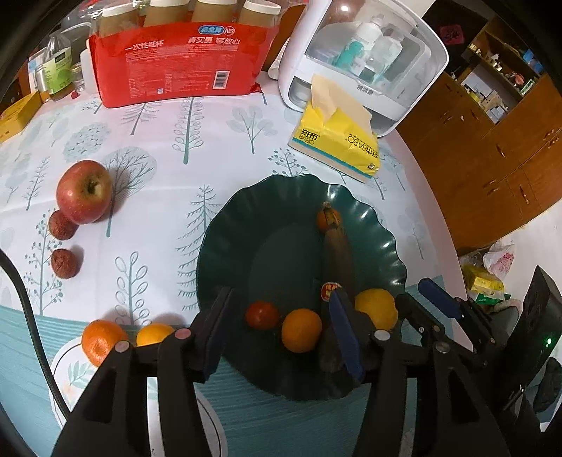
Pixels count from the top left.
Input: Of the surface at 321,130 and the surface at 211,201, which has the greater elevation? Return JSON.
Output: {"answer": "surface at 321,130"}
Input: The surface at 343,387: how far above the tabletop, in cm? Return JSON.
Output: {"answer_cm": 2.4}
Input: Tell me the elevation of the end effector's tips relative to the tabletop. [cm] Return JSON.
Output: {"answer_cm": 7.6}
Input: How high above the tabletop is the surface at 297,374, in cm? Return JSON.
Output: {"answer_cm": 1.5}
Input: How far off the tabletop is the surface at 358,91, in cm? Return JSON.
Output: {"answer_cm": 9.6}
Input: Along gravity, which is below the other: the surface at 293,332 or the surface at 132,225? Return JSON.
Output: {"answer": "surface at 132,225"}
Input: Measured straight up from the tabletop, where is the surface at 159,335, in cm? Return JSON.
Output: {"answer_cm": 2.8}
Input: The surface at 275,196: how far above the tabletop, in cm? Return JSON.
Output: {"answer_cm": 1.8}
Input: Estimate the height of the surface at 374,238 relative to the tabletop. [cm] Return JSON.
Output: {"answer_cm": 1.6}
